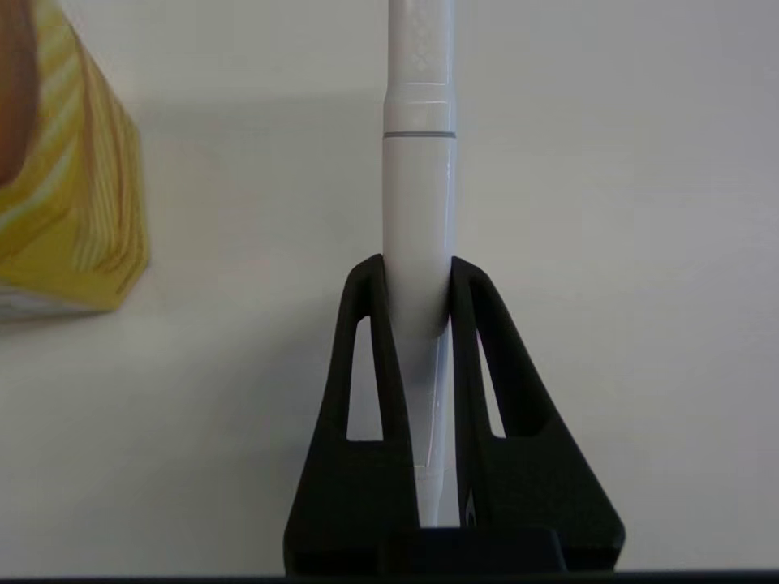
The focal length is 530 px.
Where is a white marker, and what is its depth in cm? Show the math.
Position in the image: (418, 203)
Edges: (385, 260), (450, 262)
Apparent size = √((450 − 385)² + (262 − 260)²) = 65 px
Real size ≈ 1.4 cm
Depth = focal length × real size / apparent size = 530 × 1.4 / 65 = 11.4 cm
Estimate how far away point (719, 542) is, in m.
0.168
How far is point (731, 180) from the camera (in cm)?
18.8
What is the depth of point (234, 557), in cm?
14.5
